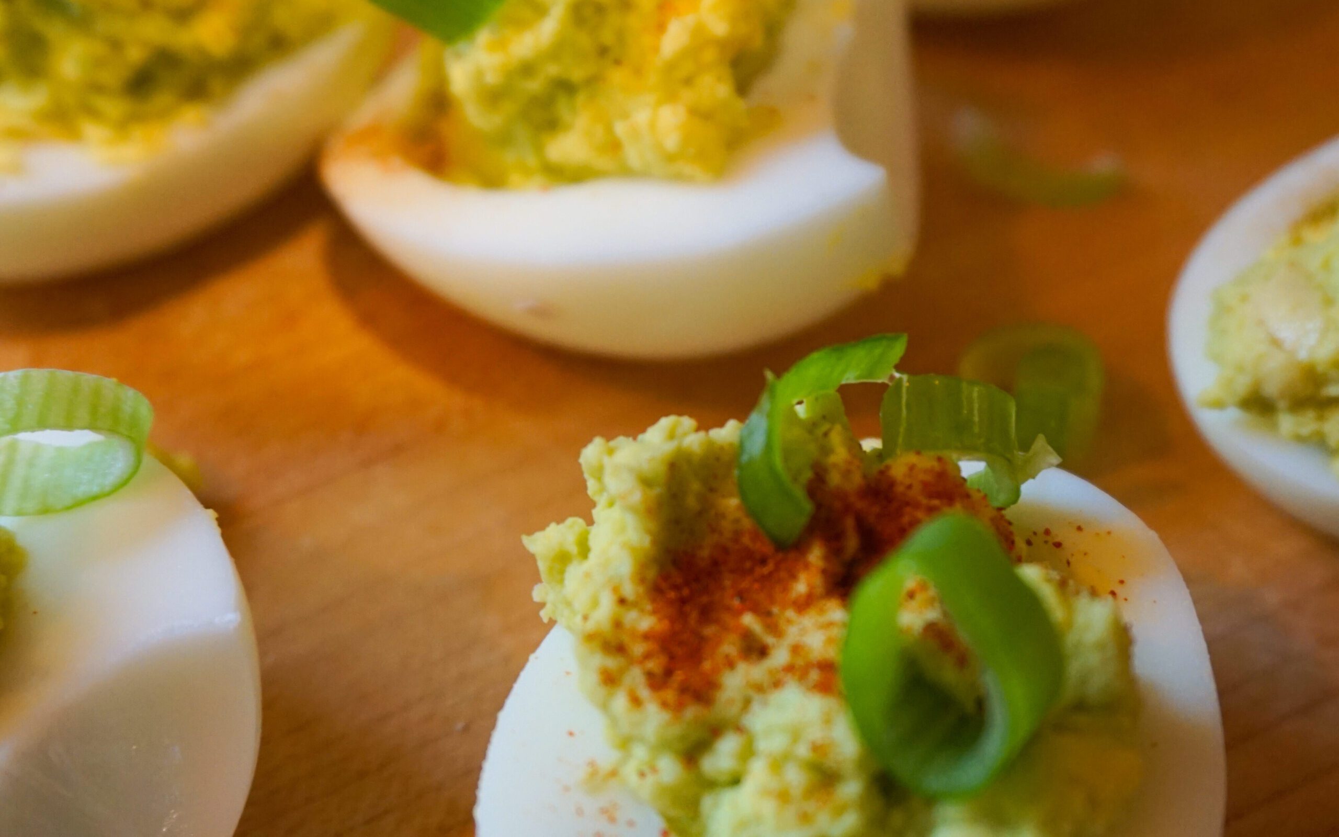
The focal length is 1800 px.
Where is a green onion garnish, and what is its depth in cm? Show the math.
Pixel: (986, 630)
Edge pixels: (940, 795), (962, 515)
Size in the image = sqrt((962 - 940)^2 + (795 - 515)^2) = 281 px
Real size ≈ 1.6 cm
Distance = focal length * real size / size in the image = 1800 * 1.6 / 281 = 10.2 cm
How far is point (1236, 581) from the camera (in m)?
0.141
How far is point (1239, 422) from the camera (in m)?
0.138
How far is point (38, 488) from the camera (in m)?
0.128
